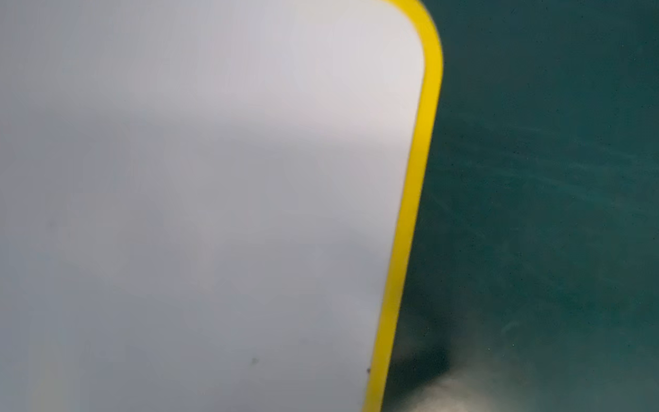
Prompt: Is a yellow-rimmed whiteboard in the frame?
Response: Yep

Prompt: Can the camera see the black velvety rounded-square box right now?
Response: Nope

